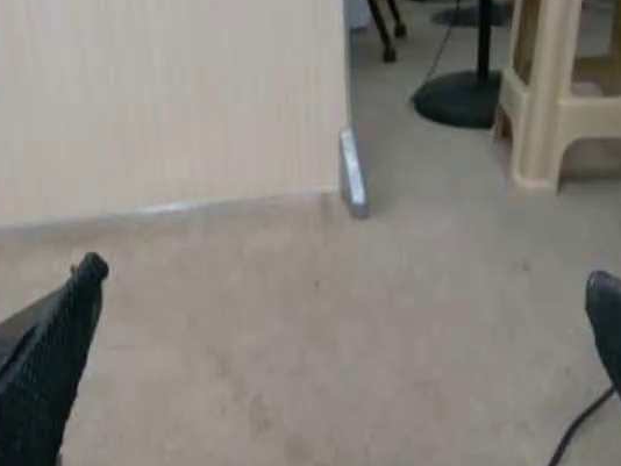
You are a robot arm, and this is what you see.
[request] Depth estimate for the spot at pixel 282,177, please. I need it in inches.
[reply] Approx. 51.6 inches
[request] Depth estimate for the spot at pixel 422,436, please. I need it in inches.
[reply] Approx. 27.7 inches
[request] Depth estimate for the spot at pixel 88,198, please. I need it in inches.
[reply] Approx. 50.2 inches
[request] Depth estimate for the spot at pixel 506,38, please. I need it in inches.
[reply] Approx. 97.9 inches
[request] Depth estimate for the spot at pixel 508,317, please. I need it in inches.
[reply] Approx. 35.2 inches
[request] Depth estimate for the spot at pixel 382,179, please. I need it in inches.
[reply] Approx. 54.0 inches
